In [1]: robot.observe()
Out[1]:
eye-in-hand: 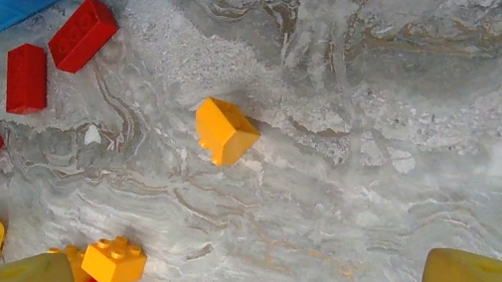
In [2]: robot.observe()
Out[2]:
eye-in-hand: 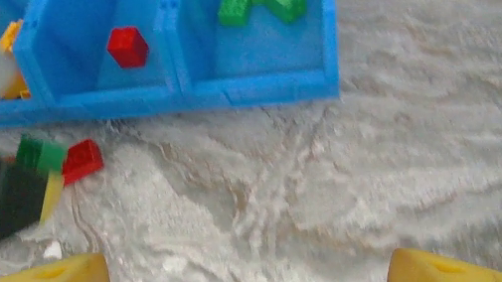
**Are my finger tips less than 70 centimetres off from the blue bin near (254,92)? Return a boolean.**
true

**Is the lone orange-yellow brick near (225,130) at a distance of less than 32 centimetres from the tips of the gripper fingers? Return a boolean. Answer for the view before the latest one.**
true

